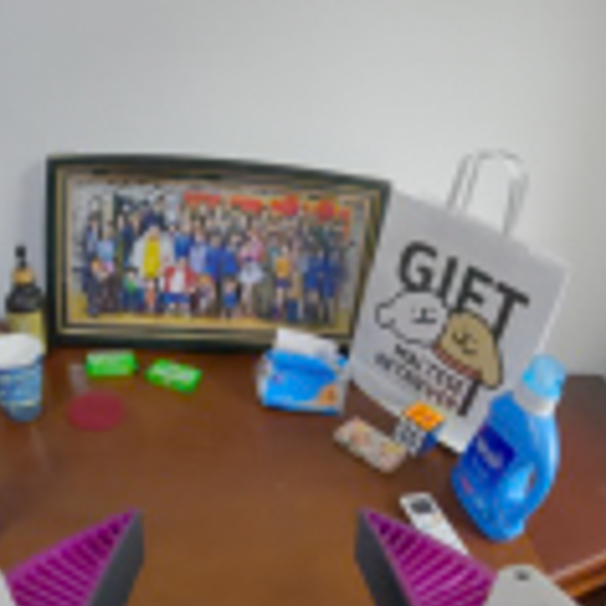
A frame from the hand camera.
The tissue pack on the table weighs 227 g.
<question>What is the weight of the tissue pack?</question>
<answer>227 g</answer>
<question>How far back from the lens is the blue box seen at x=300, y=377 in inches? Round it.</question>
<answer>28 inches</answer>
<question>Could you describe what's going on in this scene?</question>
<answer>A brown wooden table against a pale wall holds a framed group picture, a white paper gift bag, a blue bottle, a pack of tissues and several smaller items. Two magenta-ridged gripper fingers reach in from the bottom of the view.</answer>
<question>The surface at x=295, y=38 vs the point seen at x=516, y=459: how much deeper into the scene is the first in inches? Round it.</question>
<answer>9 inches</answer>
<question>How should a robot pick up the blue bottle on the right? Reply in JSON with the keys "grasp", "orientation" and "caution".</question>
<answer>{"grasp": "hold it by the built-in side handle or around the body", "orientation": "keep it upright with the cap on top", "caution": "it may be heavy with liquid, so grip firmly and don't lift it by the cap"}</answer>
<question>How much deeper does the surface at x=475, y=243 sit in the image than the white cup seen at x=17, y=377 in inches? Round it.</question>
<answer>4 inches</answer>
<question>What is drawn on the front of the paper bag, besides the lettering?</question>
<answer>Two cartoon dogs, one white and one tan</answer>
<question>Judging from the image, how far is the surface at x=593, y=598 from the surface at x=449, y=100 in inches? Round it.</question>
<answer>43 inches</answer>
